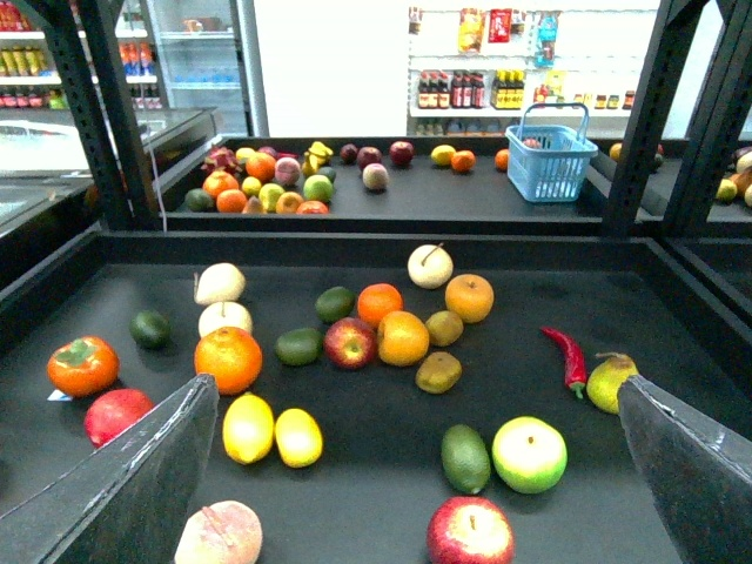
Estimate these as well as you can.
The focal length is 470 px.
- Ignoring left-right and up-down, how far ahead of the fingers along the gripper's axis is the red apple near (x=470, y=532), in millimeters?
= 203
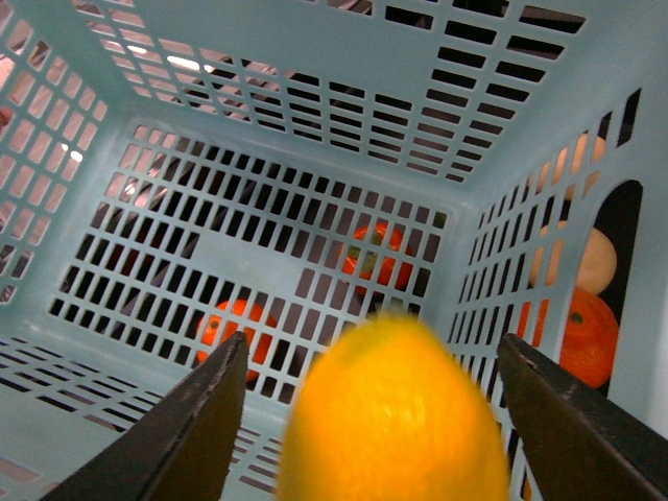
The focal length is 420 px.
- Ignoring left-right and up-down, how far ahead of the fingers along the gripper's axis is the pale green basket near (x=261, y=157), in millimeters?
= 276
